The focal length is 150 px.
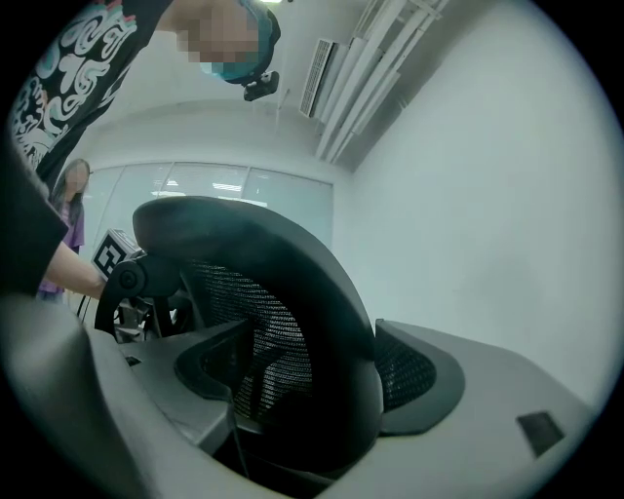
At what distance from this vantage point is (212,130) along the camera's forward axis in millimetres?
1490

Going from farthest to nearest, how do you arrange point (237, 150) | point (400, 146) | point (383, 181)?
point (237, 150)
point (383, 181)
point (400, 146)

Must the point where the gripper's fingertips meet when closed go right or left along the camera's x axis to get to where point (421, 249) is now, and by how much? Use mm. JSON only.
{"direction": "right", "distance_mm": 699}

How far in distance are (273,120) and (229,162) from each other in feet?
3.32

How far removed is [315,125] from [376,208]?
5.829 ft

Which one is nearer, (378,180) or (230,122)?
(378,180)

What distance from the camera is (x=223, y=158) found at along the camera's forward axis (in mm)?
1477

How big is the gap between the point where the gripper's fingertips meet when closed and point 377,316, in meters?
1.25

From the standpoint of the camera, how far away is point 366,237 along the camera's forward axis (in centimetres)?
145.6

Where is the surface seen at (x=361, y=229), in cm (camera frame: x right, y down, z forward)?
(52.5, -20.8, 155.8)

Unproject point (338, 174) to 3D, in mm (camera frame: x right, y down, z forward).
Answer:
(346, -996, 1854)

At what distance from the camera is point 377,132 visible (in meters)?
1.34

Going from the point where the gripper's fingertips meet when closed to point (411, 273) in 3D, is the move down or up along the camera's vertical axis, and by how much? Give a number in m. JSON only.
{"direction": "down", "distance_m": 0.113}

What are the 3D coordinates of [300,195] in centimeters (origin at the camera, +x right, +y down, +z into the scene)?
(-14.5, -62.3, 166.2)

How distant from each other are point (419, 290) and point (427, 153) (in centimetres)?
93.1

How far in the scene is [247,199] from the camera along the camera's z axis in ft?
4.88

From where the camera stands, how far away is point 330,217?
1709 mm

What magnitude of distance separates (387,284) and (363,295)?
353 millimetres

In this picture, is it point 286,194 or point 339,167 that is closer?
point 286,194

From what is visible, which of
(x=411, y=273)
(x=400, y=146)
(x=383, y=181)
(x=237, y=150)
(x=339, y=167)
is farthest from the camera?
(x=339, y=167)

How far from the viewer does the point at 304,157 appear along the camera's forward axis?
69.58 inches

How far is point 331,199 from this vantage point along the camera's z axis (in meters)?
1.76

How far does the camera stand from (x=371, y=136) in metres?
1.45

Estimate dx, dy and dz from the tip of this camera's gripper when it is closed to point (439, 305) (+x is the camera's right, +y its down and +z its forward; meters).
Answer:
(0.704, 0.262, 0.531)

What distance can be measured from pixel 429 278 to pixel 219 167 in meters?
2.25

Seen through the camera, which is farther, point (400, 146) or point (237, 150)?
point (237, 150)

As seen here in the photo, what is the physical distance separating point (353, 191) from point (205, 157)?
6.414 ft
